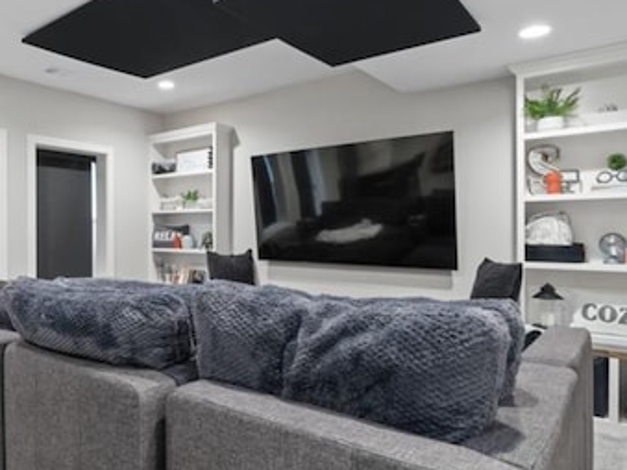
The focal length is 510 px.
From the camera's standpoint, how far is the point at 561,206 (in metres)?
3.96

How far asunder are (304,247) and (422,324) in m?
3.60

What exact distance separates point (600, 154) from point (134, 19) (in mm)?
3159

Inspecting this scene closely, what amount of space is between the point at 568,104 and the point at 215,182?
9.48 ft

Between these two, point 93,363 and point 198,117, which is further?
point 198,117

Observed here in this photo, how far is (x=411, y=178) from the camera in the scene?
4.30 metres

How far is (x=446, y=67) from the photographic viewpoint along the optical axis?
3.84 meters

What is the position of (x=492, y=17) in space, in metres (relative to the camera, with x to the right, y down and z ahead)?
(0.93, -1.18, 3.08)

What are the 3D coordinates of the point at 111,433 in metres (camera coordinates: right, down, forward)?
(-0.56, 0.55, 1.30)

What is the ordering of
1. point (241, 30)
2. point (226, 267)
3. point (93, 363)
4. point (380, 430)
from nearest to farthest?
point (380, 430), point (93, 363), point (241, 30), point (226, 267)

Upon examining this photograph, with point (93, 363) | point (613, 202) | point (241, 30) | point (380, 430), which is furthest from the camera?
point (613, 202)

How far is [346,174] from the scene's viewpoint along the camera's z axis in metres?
4.52

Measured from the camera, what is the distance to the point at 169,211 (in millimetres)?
5321

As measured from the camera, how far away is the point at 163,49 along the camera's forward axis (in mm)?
3422

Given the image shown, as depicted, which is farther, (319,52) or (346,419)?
(319,52)

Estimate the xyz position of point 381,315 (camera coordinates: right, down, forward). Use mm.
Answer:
(142, 184, 1206)

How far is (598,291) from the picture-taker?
12.7 ft

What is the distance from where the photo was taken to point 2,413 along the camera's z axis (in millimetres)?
1668

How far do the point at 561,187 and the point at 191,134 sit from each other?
3.22 meters

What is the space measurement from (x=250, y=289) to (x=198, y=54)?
2.68 m

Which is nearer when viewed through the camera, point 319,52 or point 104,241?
point 319,52

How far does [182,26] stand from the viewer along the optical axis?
10.2 ft

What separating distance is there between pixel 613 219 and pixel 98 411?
358cm
